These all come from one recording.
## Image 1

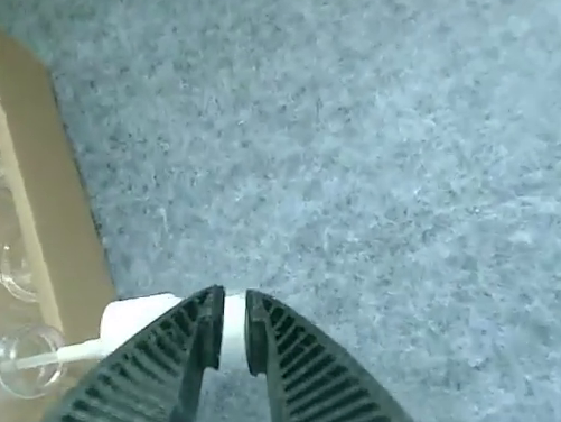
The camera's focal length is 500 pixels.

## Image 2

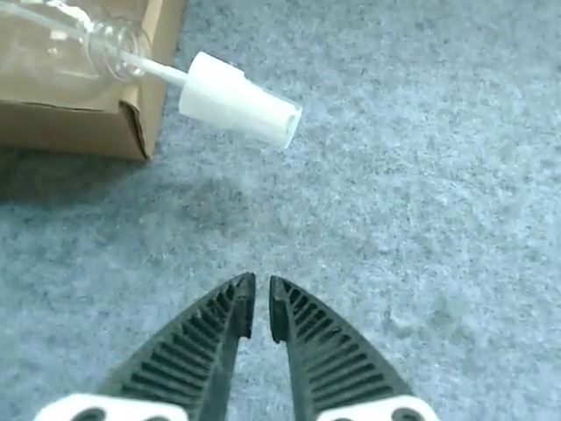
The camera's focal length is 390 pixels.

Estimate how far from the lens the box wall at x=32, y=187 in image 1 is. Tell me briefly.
Estimated at 0.168 m.
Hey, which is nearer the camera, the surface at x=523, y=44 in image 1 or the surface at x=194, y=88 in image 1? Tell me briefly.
the surface at x=523, y=44 in image 1
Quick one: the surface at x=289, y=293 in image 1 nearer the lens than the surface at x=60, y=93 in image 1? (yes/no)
yes
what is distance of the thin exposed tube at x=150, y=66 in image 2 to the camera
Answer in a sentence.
It's 0.140 m away.
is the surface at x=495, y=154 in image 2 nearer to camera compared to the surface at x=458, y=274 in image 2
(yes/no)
no
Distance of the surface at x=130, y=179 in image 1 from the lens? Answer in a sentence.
The camera is 0.201 m from the surface at x=130, y=179 in image 1.
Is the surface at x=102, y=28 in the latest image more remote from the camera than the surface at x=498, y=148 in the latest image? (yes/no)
no
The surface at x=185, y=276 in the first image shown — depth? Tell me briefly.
Estimated at 0.184 m.
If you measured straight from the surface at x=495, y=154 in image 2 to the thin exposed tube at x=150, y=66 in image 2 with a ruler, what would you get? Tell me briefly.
Looks like 0.167 m.
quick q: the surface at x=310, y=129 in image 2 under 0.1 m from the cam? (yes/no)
no
